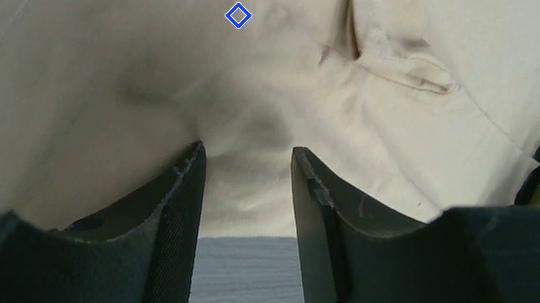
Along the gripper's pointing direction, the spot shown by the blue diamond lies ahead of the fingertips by 35 millimeters.
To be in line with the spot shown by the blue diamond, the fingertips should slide 4 millimeters left.
